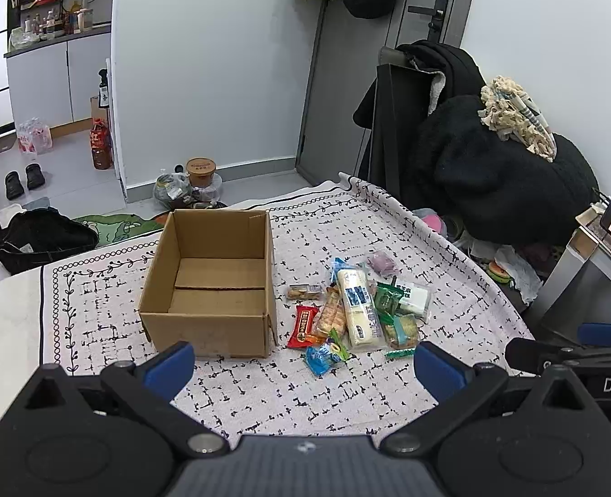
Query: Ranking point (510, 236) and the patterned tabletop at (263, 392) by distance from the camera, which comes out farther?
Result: Point (510, 236).
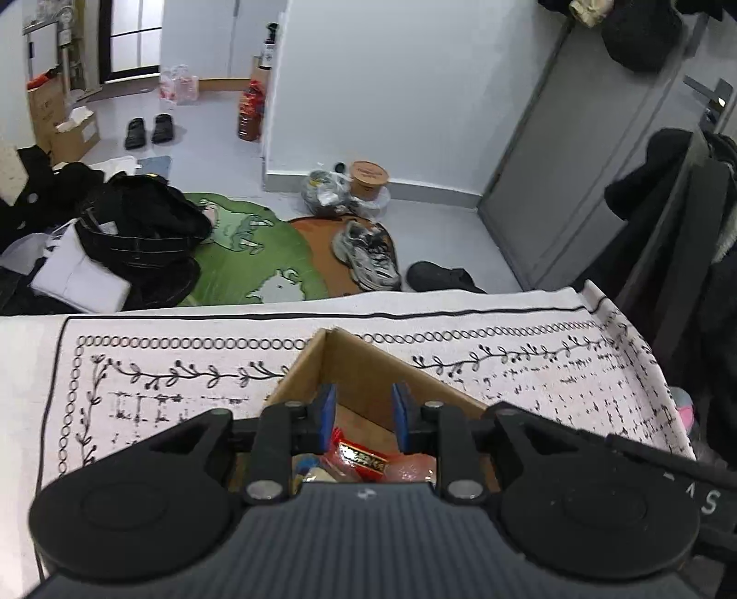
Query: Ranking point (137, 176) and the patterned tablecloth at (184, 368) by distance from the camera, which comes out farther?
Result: Point (137, 176).
